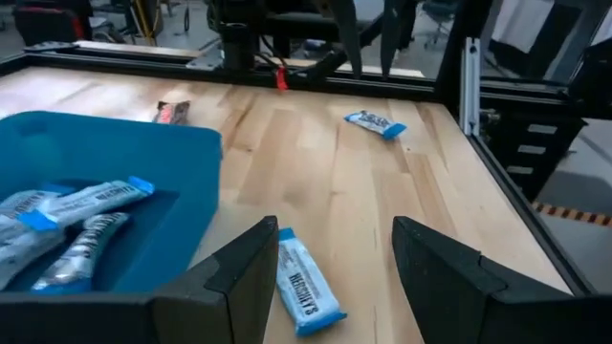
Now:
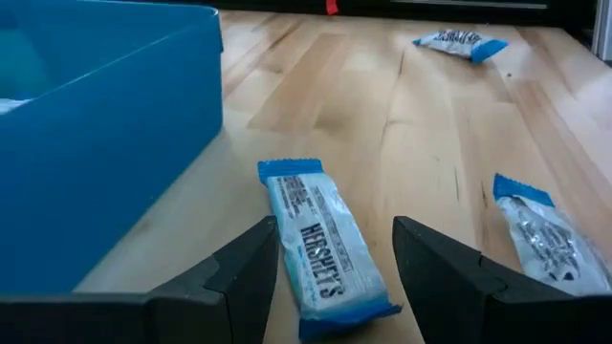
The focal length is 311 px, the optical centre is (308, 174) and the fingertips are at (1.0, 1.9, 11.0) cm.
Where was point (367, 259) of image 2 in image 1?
[328, 290]
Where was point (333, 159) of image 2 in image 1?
[298, 226]
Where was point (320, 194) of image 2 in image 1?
[297, 253]
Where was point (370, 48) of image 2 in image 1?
[314, 124]
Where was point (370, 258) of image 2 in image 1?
[329, 289]
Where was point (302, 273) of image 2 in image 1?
[293, 302]
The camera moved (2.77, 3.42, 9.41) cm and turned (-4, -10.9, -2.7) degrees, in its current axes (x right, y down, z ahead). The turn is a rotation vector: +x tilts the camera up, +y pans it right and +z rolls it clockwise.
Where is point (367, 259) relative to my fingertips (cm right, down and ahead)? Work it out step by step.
Same point in image 1: (328, 290)
Lens distortion: small, but the point shifts too little to triangulate reliably
Depth by eye ≈ 11.0 cm
Right of the camera = (x - centre x) * depth / focal length = (367 - 308) * 11.0 / 311 = 2.1 cm
Down from the camera = (y - centre y) * depth / focal length = (259 - 174) * 11.0 / 311 = 3.0 cm
From the fingertips = (right, down, depth) - fingertips = (2.1, 3.0, 11.0) - (1.0, 1.9, 11.0) = (1.1, 1.1, 0.0) cm
Between the fingers? maybe
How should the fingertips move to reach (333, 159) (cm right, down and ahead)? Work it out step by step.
Same point in image 1: (298, 226)
Lens distortion: small
Corrected for the turn = (298, 226) rotated by (4, 10.9, 2.7) degrees = (355, 205)
Parallax in y = 205 - 159 = 46 px
Pixels from centre = 205 - 174 = 31 px
Depth = (focal length * move down - pixels from centre * move ahead) / parallax = (311 * 3.42 - 31 * 9.41) / 46 = (1063.62 - 291.71) / 46 = 771.91 / 46 = 16.8 cm
Right of the camera = (x - centre x) * depth / focal length = (333 - 308) * 16.8 / 311 = 1.4 cm
Down from the camera = (y - centre y) * depth / focal length = (159 - 174) * 16.8 / 311 = -0.8 cm
From the fingertips = (right, down, depth) - fingertips = (1.4, -0.8, 16.8) - (1.0, 1.9, 11.0) = (0.4, -2.7, 5.8) cm
Between the fingers? no
